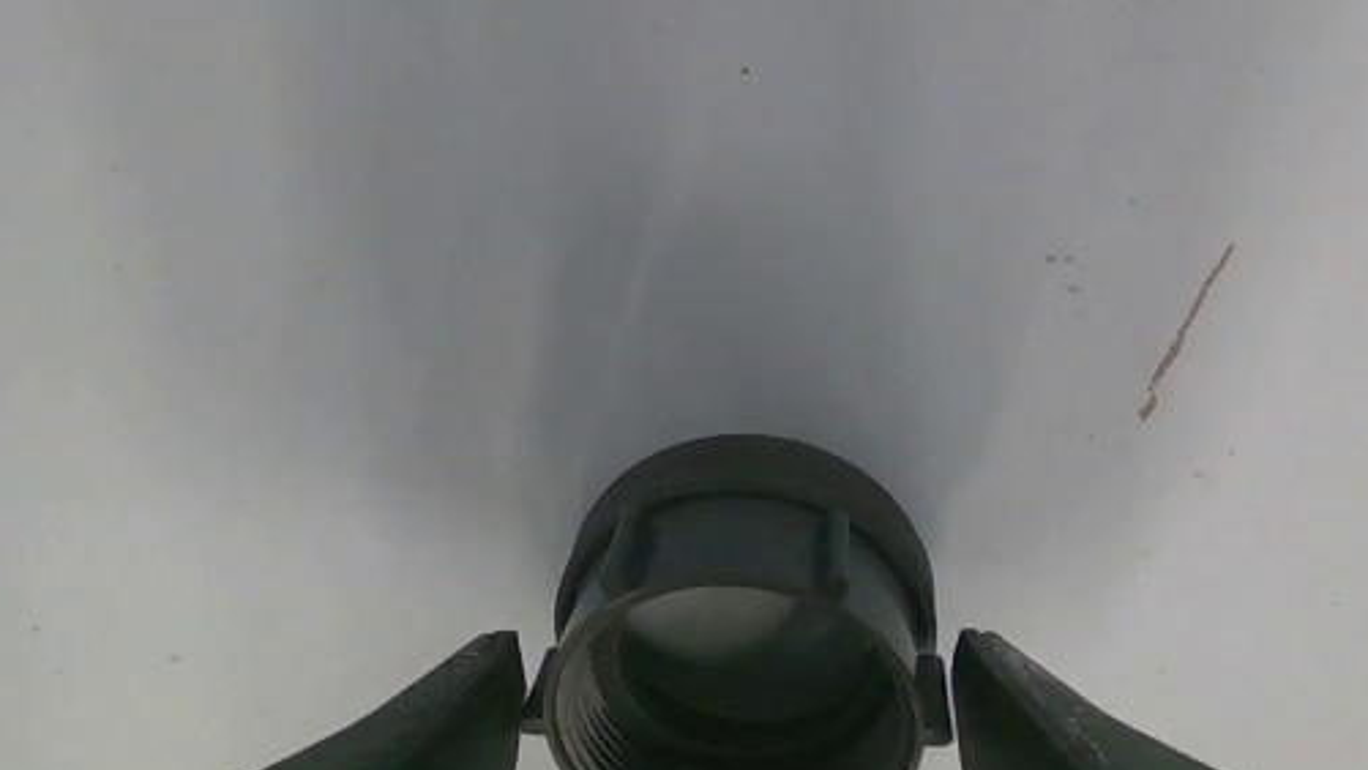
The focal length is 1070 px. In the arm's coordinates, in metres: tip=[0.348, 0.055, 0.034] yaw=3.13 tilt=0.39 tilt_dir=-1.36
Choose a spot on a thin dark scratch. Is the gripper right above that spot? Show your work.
Thin dark scratch: pixel (1205, 293)
Spot straight below the gripper: (742, 595)
Gap right in the image ≈ 0.059 m
Gap up in the image ≈ 0.045 m
Image right, in the arm's axes = (cos(yaw), sin(yaw)) = (cos(3.13), sin(3.13)) = (-1.000, 0.012)
Image up, in the arm's axes = (-sin(yaw), cos(yaw)) = (-0.012, -1.000)
Move = gap right × image right + gap up × image up = 0.059 × (-1.000, 0.012) + 0.045 × (-0.012, -1.000) = (-0.060, -0.044) m
Goal = tip + move = (0.348, 0.055) + (-0.060, -0.044) = (0.288, 0.011) m
Distance to move = √((-0.060)² + (-0.044)²) = 0.074 m
Lined up (within 0.02 m)? 0.074 ≥ 0.02, so no
